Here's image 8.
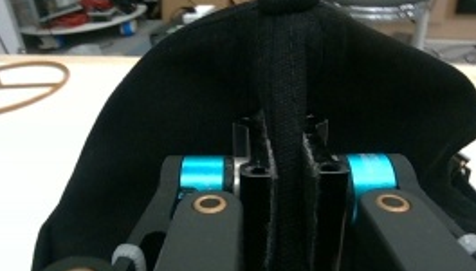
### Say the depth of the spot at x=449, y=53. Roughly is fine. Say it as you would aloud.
two hundred twenty-five centimetres

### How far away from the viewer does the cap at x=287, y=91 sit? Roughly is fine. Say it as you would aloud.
eleven centimetres

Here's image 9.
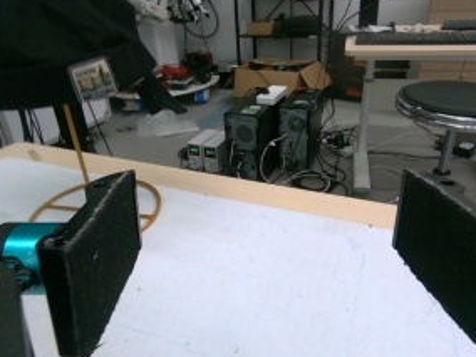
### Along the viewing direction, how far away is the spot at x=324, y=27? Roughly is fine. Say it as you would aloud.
two hundred ninety-three centimetres

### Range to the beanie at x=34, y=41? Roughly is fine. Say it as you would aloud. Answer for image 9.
twenty-eight centimetres

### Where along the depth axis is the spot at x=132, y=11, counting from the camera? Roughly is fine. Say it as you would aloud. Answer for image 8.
two hundred ninety-seven centimetres

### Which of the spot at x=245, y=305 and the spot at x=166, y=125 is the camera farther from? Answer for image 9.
the spot at x=166, y=125

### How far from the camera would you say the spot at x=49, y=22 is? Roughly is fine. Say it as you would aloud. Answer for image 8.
two hundred seventy-eight centimetres

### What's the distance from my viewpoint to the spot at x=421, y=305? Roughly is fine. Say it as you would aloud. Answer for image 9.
thirty centimetres

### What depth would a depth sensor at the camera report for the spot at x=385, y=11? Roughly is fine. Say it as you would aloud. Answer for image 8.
one hundred two centimetres

